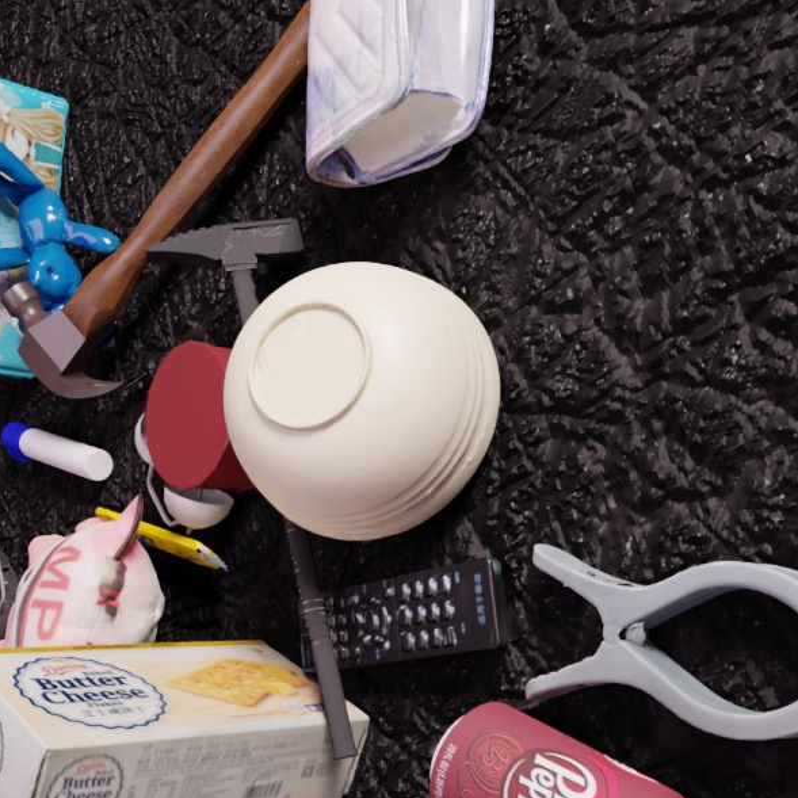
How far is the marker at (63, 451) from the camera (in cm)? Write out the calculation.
Opposite edges: (0, 434), (112, 470)
True size parallel to the image plane ≈ 9.1 cm
Size in pixels = √((112 - 0)² + (470 - 434)²) = 118 px
Focal length ≈ 1240 px
Distance = focal length · true size / size in pixels = 1240 · 9.1 / 118 = 95.6 cm
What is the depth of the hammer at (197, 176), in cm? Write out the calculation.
Opposite edges: (9, 314), (307, 28)
True size parallel to the image plane ≈ 27.4 cm
Size in pixels = √((307 - 9)² + (314 - 28)²) = 413 px
Distance = focal length · true size / size in pixels = 1240 · 27.4 / 413 = 82.3 cm
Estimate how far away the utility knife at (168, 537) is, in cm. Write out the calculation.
Opposite edges: (94, 512), (226, 563)
True size parallel to the image plane ≈ 9.4 cm
Size in pixels = √((226 - 94)² + (563 - 512)²) = 142 px
Distance = focal length · true size / size in pixels = 1240 · 9.4 / 142 = 82.1 cm
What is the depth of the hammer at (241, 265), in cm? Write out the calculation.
Opposite edges: (162, 239), (353, 755)
True size parallel to the image plane ≈ 31.2 cm
Size in pixels = √((353 - 162)² + (755 - 239)²) = 550 px
Distance = focal length · true size / size in pixels = 1240 · 31.2 / 550 = 70.3 cm
